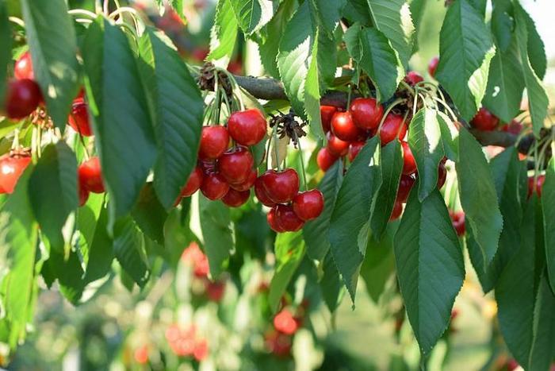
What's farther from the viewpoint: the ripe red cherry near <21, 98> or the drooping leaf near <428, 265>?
drooping leaf
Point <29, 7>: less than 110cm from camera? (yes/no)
Yes
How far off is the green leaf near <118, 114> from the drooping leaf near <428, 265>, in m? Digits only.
0.253
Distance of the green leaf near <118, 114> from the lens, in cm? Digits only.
53.3
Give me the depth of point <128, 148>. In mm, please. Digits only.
532
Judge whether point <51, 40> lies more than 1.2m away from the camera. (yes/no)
No
